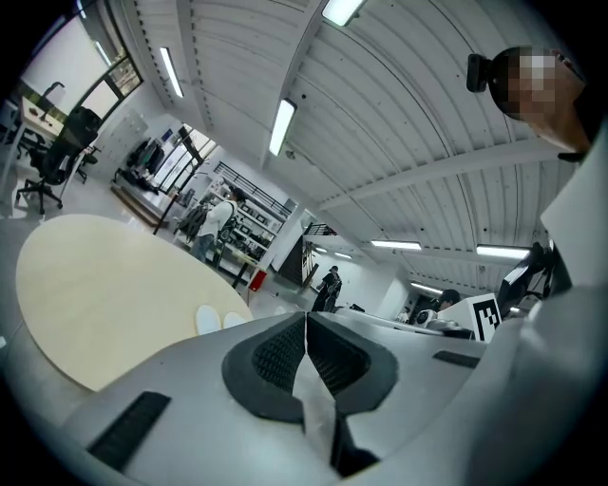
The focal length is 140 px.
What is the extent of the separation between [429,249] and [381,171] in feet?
7.670

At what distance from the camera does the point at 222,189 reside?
3225 mm

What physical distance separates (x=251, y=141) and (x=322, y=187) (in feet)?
7.157

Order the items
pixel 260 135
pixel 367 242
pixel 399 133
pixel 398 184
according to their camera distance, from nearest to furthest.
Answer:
pixel 399 133, pixel 398 184, pixel 260 135, pixel 367 242

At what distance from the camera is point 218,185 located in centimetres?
302.8

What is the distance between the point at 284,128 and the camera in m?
1.750

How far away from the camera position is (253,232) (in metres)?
3.605

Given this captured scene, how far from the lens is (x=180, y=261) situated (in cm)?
72.5

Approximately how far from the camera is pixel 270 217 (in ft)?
12.010

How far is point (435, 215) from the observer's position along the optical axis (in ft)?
6.662

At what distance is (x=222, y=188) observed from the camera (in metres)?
3.211

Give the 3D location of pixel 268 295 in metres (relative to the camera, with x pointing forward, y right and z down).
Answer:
(3.610, -1.015, 1.376)

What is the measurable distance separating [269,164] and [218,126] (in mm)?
1841

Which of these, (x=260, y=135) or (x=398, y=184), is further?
(x=260, y=135)

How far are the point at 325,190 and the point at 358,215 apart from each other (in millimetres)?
1122

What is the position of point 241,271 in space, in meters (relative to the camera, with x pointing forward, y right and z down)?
(2.511, -1.208, 0.524)

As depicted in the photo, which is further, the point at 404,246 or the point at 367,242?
the point at 367,242
